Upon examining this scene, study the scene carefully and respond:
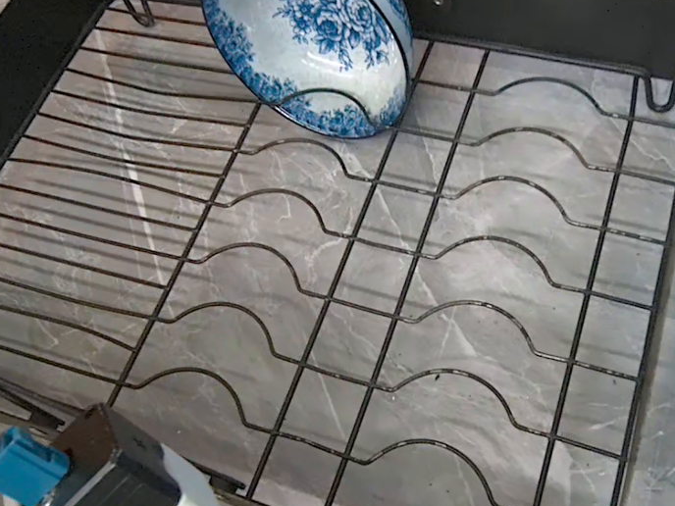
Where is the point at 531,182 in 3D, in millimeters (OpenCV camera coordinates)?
(104, -34, 342)

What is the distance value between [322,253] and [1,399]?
0.19 meters

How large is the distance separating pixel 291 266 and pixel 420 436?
0.383 feet

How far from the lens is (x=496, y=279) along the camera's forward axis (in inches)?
13.64

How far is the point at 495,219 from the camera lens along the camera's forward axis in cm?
36.4

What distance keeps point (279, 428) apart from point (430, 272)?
11.1 centimetres

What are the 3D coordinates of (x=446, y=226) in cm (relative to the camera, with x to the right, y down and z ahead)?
(6.4, -1.3, 37.1)

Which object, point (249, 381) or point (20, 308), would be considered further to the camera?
point (20, 308)

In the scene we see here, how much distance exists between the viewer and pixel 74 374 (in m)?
0.40

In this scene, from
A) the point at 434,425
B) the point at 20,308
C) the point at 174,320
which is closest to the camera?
the point at 434,425

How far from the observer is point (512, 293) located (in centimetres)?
34.0

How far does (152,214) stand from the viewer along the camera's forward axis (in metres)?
0.44

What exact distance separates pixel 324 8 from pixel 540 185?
163 millimetres

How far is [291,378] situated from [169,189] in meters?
0.15

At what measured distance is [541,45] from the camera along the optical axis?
0.38m

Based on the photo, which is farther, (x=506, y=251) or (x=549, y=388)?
(x=506, y=251)

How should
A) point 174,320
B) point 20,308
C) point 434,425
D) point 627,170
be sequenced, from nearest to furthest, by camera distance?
point 434,425
point 627,170
point 174,320
point 20,308

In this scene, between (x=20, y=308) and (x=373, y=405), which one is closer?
(x=373, y=405)

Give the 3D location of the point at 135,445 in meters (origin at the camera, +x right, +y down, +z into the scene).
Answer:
(-0.056, 0.053, 0.197)

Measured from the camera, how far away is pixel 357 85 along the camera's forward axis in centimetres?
41.4

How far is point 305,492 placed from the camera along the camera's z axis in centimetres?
32.1

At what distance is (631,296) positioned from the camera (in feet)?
1.04

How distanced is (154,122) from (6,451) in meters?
0.32
